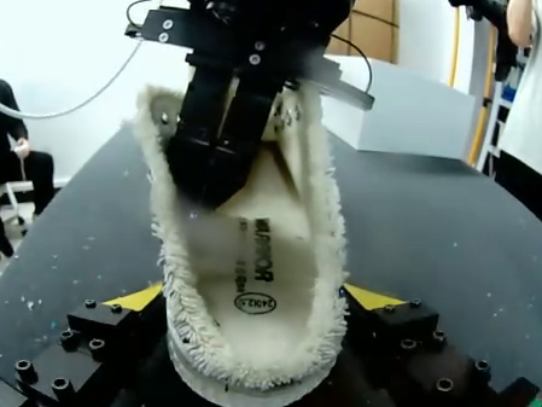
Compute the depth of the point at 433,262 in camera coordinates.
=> 165 mm
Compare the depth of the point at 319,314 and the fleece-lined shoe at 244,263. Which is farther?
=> The fleece-lined shoe at 244,263
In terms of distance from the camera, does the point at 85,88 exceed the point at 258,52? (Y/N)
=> Y
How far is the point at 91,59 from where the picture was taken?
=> 1073 mm
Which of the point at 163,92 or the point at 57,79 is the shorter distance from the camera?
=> The point at 163,92
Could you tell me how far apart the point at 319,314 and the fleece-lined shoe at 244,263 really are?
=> 52 mm
